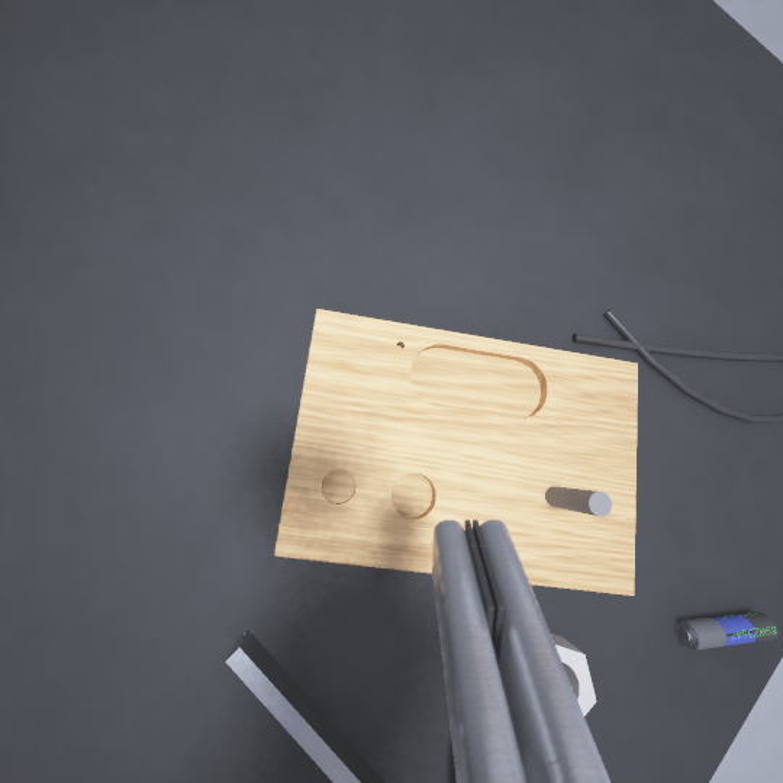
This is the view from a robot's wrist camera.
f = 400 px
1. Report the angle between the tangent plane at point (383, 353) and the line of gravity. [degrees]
90 deg.
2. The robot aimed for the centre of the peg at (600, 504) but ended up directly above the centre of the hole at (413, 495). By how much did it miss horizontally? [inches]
3 inches.
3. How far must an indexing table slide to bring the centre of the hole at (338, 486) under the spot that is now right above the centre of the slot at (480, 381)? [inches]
4 inches.
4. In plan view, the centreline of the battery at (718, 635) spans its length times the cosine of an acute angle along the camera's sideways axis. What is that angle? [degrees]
4 deg.
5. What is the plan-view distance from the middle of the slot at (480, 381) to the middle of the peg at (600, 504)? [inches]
3 inches.
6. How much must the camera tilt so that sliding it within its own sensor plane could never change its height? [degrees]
13 deg.
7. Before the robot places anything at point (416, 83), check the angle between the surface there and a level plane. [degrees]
0 deg.
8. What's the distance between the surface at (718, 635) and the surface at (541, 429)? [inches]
6 inches.
